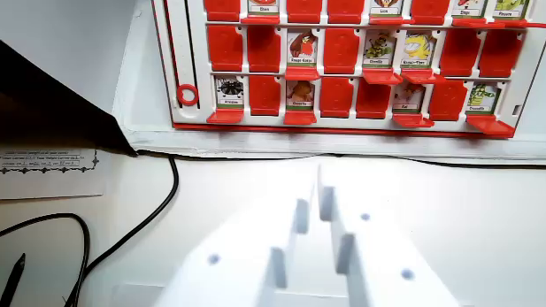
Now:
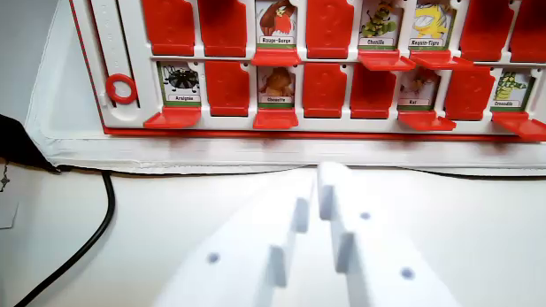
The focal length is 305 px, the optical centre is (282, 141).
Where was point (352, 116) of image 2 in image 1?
[357, 116]
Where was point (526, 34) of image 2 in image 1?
[492, 56]
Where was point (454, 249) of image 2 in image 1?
[434, 219]
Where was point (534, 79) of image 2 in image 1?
[500, 89]
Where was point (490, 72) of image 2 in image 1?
[464, 85]
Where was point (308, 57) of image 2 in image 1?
[325, 73]
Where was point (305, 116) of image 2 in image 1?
[321, 116]
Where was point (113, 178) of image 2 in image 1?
[176, 160]
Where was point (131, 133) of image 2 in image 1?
[192, 127]
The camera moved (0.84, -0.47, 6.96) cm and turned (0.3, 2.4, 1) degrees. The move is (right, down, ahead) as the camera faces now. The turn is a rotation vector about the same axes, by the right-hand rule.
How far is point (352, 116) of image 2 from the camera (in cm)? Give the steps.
Match in image 1: (357, 116)
Lens distortion: small
With the camera's turn undone = (357, 116) rotated by (-0.3, -2.4, -1) degrees = (343, 117)
Shift in x = 343 - 352 = -9 px, too small to triangulate
Depth ≈ 20.9 cm
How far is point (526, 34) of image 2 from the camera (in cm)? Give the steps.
Match in image 1: (492, 56)
Lens distortion: small
With the camera's turn undone = (492, 56) rotated by (-0.3, -2.4, -1) degrees = (472, 57)
Shift in x = 472 - 526 = -54 px
Pixels from centre = 472 - 282 = 190 px
Depth = (focal length * move right - pixels from centre * move ahead) / shift = (305 * 0.84 - 190 * 6.96) / (-54) = (256.2 - 1322.4) / (-54) = -1066.2 / (-54) = 19.7 cm
